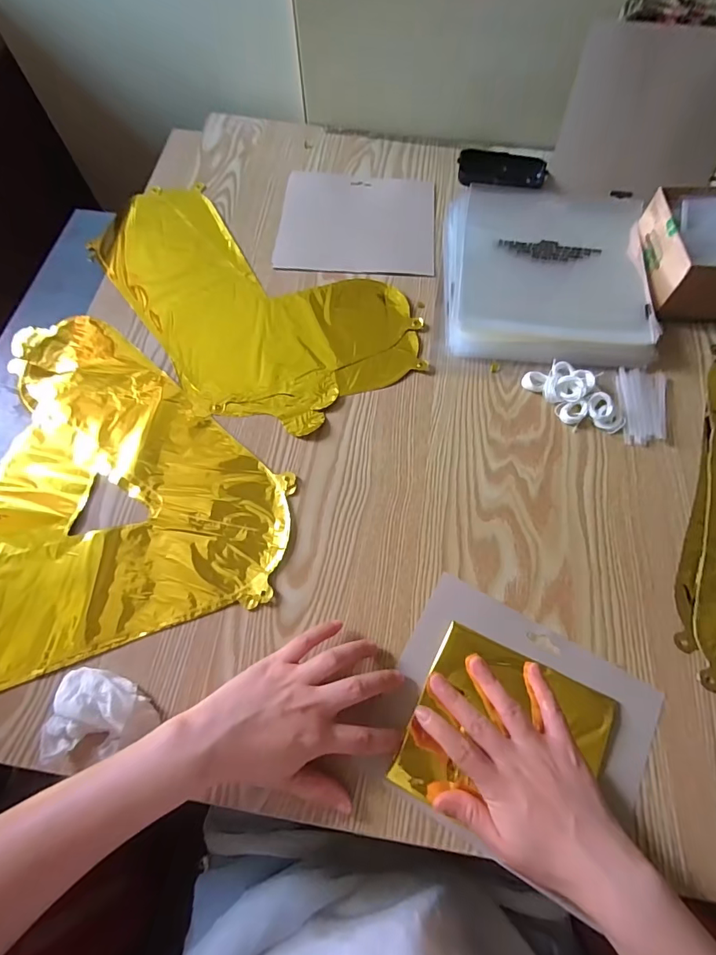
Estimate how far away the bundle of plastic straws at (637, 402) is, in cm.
44.9
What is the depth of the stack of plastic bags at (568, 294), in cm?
51.0
